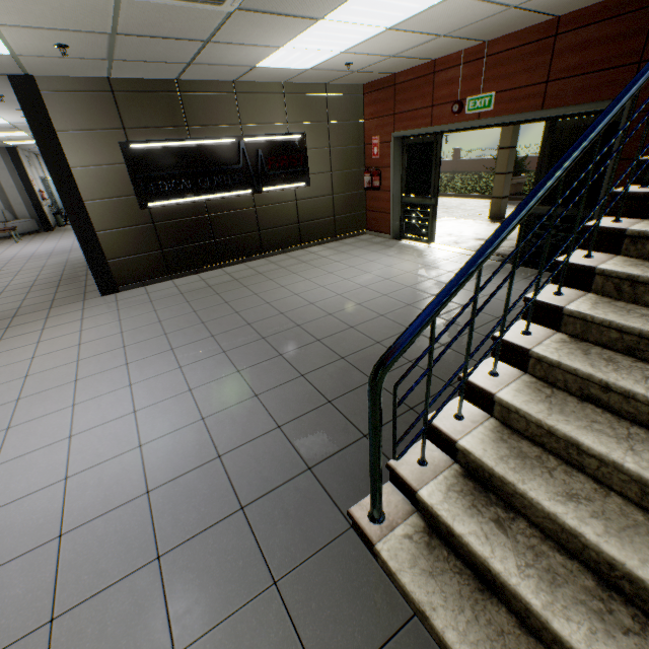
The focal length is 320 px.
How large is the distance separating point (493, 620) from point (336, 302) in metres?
3.86

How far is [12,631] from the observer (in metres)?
1.60

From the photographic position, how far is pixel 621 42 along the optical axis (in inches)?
149

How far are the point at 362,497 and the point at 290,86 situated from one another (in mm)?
7362

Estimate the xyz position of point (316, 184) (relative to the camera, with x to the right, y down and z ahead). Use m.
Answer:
(-0.18, -3.24, 7.48)

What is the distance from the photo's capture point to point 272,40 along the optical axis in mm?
4066

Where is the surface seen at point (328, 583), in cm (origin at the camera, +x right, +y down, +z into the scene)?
(2, 133, 167)

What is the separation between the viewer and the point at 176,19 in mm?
3279

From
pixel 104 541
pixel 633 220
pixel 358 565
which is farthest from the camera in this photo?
pixel 633 220

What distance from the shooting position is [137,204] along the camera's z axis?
19.0 ft

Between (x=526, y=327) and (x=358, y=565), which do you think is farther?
(x=526, y=327)

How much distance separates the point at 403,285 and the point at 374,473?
4.03 meters

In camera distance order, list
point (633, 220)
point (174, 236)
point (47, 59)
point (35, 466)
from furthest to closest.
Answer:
point (174, 236), point (47, 59), point (35, 466), point (633, 220)

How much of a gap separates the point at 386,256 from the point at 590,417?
550 centimetres

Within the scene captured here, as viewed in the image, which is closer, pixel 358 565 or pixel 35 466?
pixel 358 565

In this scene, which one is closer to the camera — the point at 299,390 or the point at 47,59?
the point at 299,390

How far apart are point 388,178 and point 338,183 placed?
119 cm

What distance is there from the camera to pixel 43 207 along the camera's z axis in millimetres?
13953

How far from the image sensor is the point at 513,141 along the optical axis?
10.5 metres

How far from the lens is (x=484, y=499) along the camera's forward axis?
1.63 m

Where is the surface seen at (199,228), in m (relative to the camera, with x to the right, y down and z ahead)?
(-2.50, -1.91, 6.46)

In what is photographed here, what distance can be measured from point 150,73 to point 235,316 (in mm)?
4006

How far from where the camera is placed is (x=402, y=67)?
6023 millimetres
